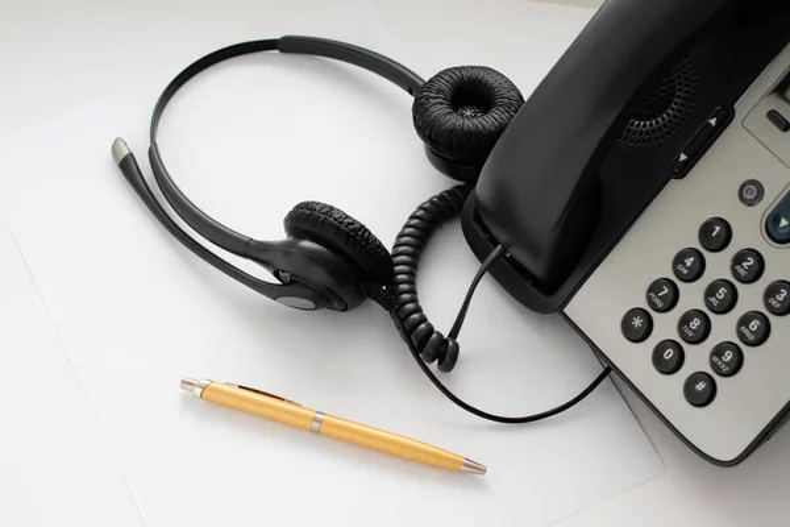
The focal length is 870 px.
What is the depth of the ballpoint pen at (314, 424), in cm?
54.2
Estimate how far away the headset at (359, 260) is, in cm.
59.8
